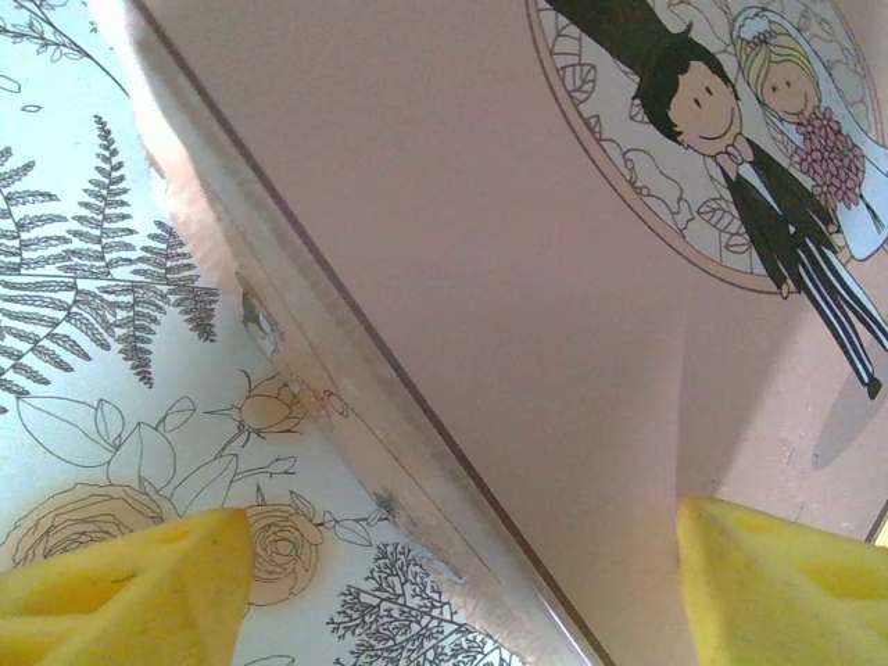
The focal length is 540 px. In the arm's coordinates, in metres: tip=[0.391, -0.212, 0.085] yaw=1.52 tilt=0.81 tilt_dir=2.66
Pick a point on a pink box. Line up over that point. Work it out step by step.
Pink box: at (555, 278)
Spot straight below the gripper: (459, 531)
Gap right in the picture: about 0.013 m
Gap up in the picture: about 0.043 m
Picture right, in the arm's axes = (cos(yaw), sin(yaw)) = (cos(1.52), sin(1.52)) = (0.051, 0.999)
Picture up, in the arm's axes = (-sin(yaw), cos(yaw)) = (-0.999, 0.051)
Move = gap right * picture right + gap up * picture up = 0.013 * (0.051, 0.999) + 0.043 * (-0.999, 0.051) = (-0.042, 0.015) m
Target = tip + move = (0.391, -0.212) + (-0.042, 0.015) = (0.349, -0.197) m
Length of the move = sqrt((-0.042)^2 + 0.015^2) = 0.045 m
Lined up to begin with (within 0.02 m)? 0.045 >= 0.02, so no
